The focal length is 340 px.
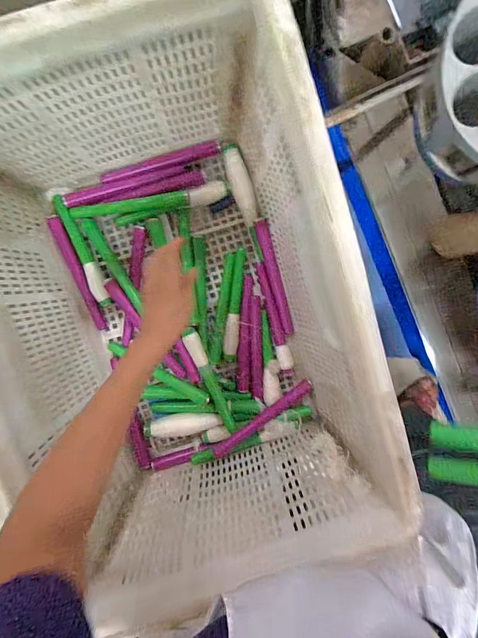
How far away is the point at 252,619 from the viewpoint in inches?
8.30

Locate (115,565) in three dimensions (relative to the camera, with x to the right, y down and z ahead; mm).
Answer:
(-150, 298, 415)

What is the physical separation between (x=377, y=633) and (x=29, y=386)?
1.402 ft

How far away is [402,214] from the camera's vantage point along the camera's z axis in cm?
98.0

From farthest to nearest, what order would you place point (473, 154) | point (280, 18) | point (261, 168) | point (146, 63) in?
point (261, 168)
point (473, 154)
point (146, 63)
point (280, 18)

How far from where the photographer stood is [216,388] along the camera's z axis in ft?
1.94

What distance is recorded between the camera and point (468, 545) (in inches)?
17.79

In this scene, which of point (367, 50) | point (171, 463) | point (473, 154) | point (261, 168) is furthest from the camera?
point (367, 50)

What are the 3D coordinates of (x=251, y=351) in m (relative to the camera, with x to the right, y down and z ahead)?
(0.023, 0.057, 0.608)

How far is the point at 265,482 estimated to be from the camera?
516 millimetres

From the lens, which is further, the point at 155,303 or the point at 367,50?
the point at 367,50

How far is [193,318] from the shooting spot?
1.929 ft

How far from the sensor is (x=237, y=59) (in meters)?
0.40

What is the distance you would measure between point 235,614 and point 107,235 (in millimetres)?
551

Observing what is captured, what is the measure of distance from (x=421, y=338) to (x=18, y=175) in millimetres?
1080

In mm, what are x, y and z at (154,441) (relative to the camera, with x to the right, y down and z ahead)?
(-153, 224, 623)

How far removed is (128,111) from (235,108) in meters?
0.15

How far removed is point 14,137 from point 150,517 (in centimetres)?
53.4

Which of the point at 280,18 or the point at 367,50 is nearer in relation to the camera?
the point at 280,18

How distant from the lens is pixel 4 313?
42.5 centimetres

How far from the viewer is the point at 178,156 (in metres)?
0.59

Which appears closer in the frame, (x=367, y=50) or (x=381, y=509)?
(x=381, y=509)

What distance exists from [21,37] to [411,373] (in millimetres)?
997
